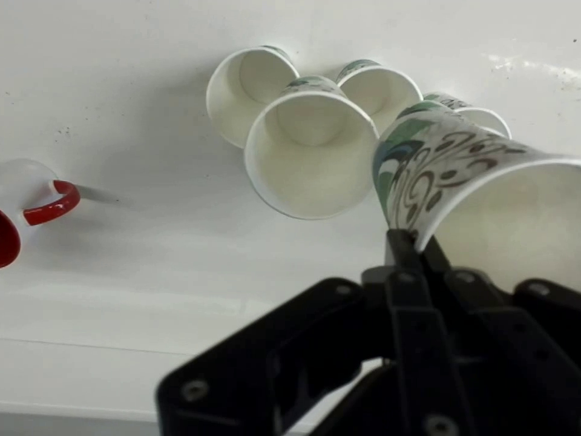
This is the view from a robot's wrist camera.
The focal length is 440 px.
**In this photo, does the held cup at (451, 151) lie less than 10 inches from the point the shot was taken from?
a. No
b. Yes**
b

**Need the camera-distance difference: pixel (535, 249) minus pixel (197, 393).
a. 16 inches
b. 10 inches
c. 4 inches
d. 6 inches**
c

**Need the closer of pixel (60, 169) and pixel (569, 257) to the camera.
a. pixel (60, 169)
b. pixel (569, 257)**
b

**What's the distance between the held cup at (451, 151) and pixel (60, 169)?
a. 30 inches
b. 20 inches**
b

